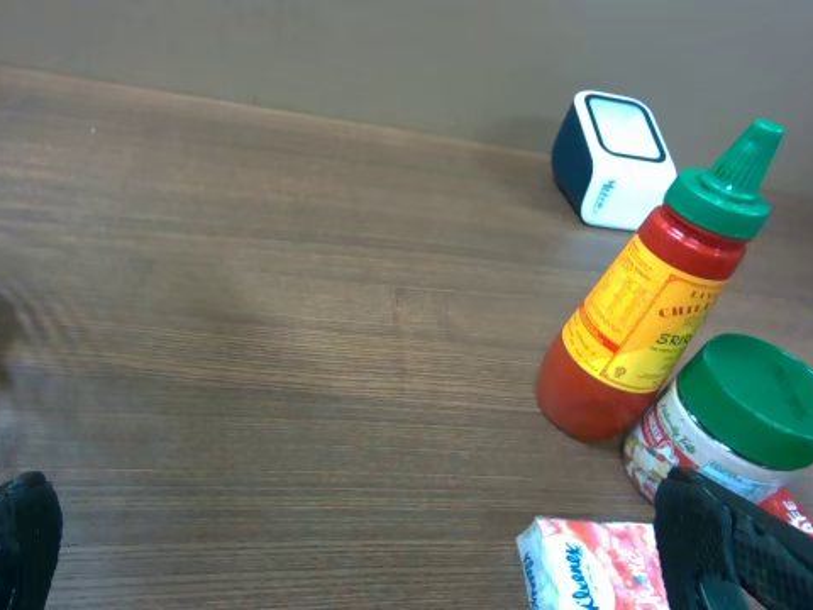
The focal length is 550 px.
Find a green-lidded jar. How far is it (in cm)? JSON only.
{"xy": [747, 417], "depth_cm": 24.0}
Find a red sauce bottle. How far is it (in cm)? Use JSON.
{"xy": [619, 344], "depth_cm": 27.4}
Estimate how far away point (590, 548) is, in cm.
23.6
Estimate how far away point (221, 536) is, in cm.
24.0
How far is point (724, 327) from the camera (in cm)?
43.8
